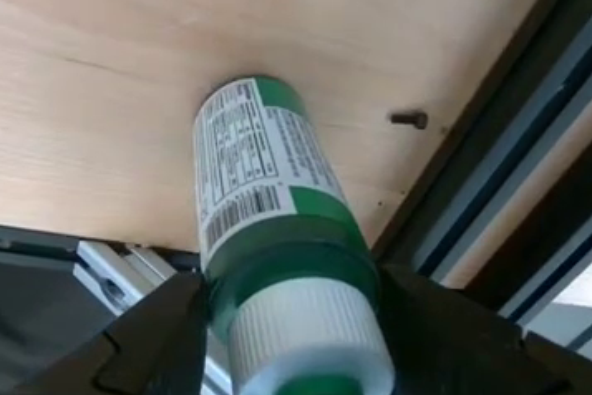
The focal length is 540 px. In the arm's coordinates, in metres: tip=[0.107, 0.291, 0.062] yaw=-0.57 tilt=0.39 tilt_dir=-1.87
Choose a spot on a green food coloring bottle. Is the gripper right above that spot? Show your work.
Green food coloring bottle: at (272, 223)
Where the gripper would land: (255, 113)
Error right in the image ~ -0.005 m (measured in the arm's xy plane; from this camera angle, the point appears right of the landing spot)
Error up in the image ~ 0.015 m (measured in the arm's xy plane; from this camera angle, the point appears below the landing spot)
Image right, in the arm's axes = (cos(yaw), sin(yaw)) = (cos(-0.57), sin(-0.57)) = (0.842, -0.540)
Image up, in the arm's axes = (-sin(yaw), cos(yaw)) = (0.540, 0.842)
Move = error right * image right + error up * image up = -0.005 * (0.842, -0.540) + 0.015 * (0.540, 0.842) = (0.004, 0.015) m
New position = tip + move = (0.107, 0.291) + (0.004, 0.015) = (0.111, 0.306) m
Length of the move = sqrt(0.004**2 + 0.015**2) = 0.016 m
Lined up (within 0.02 m)? 0.016 < 0.02, so yes
